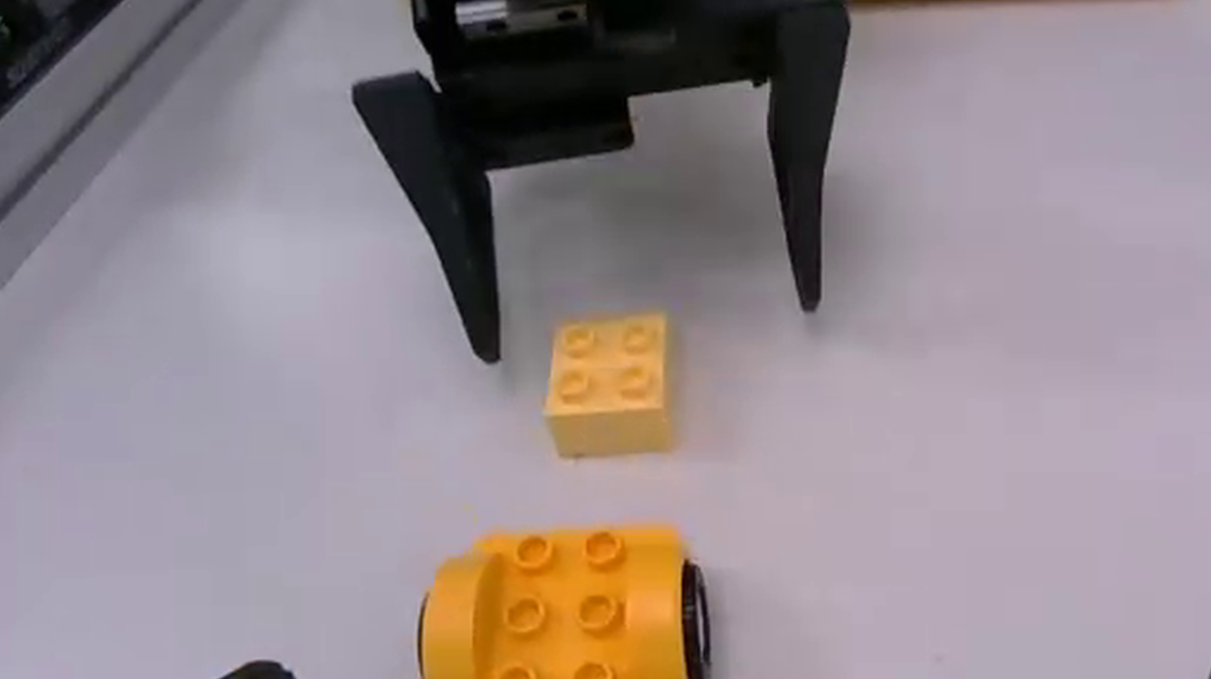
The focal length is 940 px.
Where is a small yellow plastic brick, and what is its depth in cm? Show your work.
Location: (609, 381)
Edge pixels: (605, 322), (608, 455)
Size in pixels = √((608 - 605)² + (455 - 322)²) = 133 px
Real size ≈ 3.8 cm
Distance = focal length · real size / size in pixels = 940 · 3.8 / 133 = 26.9 cm
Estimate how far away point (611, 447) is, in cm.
25.8
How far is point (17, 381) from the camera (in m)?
0.299
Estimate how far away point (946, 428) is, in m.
0.258
